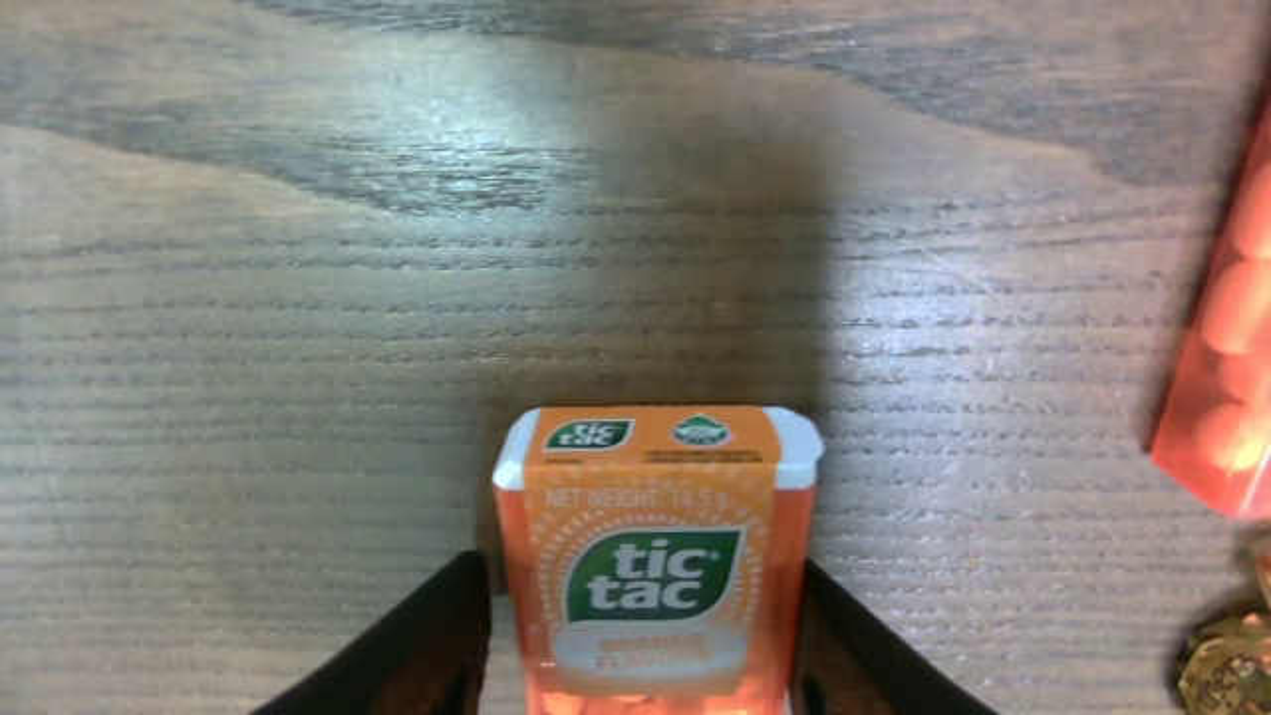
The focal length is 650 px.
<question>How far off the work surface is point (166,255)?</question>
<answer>0.0 cm.</answer>
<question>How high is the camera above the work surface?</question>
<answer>7.7 cm.</answer>
